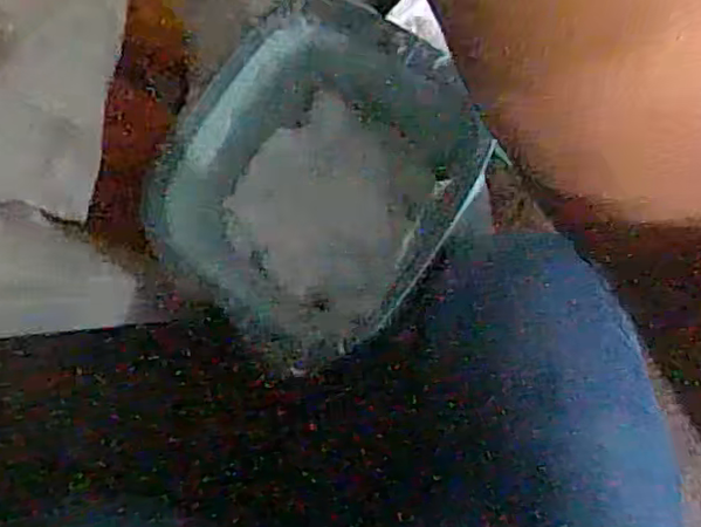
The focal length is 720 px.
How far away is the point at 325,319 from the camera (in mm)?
636

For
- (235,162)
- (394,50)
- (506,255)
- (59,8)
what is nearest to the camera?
(506,255)

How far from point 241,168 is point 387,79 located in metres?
0.15

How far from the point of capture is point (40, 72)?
510 mm

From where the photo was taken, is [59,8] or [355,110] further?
[355,110]

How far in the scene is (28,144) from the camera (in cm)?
51.2

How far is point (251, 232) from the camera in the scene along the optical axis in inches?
25.63

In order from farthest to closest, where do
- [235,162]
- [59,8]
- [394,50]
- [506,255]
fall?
[235,162] → [394,50] → [59,8] → [506,255]

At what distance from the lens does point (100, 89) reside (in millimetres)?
536

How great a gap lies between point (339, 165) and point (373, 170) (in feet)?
0.10

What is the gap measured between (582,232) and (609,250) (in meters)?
0.03

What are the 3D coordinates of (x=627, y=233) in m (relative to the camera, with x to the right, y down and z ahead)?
(0.150, -0.016, 0.380)

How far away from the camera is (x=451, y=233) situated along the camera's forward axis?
500 mm

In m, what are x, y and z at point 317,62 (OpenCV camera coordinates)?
(-0.026, -0.165, 0.608)

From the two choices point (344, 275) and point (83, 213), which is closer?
point (83, 213)

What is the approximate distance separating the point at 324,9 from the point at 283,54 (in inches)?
2.01

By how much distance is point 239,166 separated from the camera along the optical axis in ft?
2.12

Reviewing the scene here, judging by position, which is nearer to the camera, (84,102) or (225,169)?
(84,102)

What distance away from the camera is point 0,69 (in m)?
0.49

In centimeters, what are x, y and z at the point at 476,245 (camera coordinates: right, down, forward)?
(8.6, -1.2, 48.5)

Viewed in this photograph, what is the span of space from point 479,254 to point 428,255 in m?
0.04

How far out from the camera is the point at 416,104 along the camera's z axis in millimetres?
584

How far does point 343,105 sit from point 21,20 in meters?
0.24
